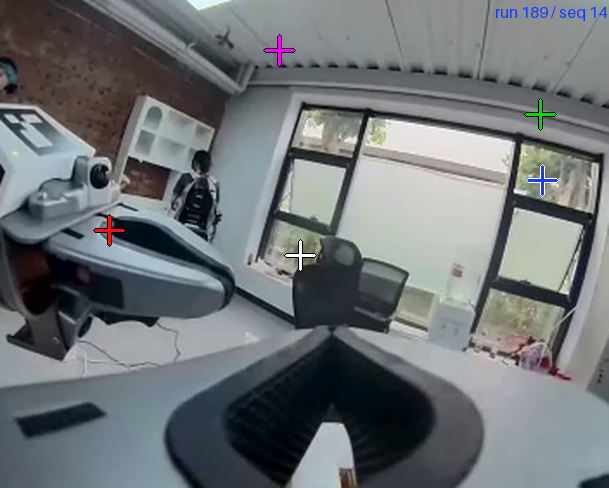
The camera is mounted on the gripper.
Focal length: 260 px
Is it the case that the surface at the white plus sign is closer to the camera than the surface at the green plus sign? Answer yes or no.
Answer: No
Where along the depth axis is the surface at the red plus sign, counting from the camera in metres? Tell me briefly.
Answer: It's roughly 0.14 m from the lens.
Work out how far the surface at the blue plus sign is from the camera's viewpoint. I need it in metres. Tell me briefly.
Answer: 1.98 m or so.
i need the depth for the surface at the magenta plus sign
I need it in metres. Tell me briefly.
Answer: I'd estimate 2.57 m.
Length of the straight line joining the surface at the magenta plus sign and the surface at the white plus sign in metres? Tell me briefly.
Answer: ~2.52 m
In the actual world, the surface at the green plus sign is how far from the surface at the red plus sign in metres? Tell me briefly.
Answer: approx 2.99 m
